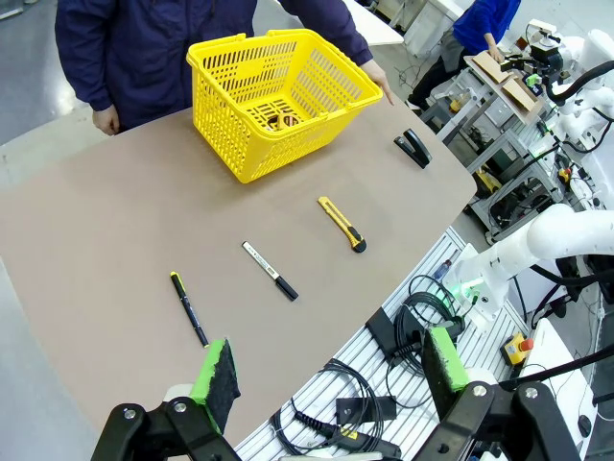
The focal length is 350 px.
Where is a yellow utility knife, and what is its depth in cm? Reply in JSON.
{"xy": [359, 245], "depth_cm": 71.3}
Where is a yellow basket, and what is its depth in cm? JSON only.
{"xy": [254, 81], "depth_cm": 74.1}
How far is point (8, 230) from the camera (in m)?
0.45
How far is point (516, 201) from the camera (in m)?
2.29
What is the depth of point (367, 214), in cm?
78.0
